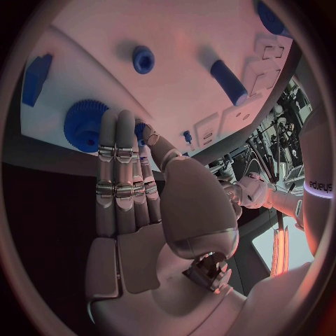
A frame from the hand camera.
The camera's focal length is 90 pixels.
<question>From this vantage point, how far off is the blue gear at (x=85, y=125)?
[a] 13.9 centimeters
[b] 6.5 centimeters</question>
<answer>[b] 6.5 centimeters</answer>
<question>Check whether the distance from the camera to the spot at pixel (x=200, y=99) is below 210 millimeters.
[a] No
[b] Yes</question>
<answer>[b] Yes</answer>
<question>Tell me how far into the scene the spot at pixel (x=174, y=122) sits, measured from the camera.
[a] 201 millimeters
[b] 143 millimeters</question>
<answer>[b] 143 millimeters</answer>
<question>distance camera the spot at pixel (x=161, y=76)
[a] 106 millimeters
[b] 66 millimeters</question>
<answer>[b] 66 millimeters</answer>
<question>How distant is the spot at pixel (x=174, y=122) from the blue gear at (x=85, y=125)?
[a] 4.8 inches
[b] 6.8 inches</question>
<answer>[a] 4.8 inches</answer>
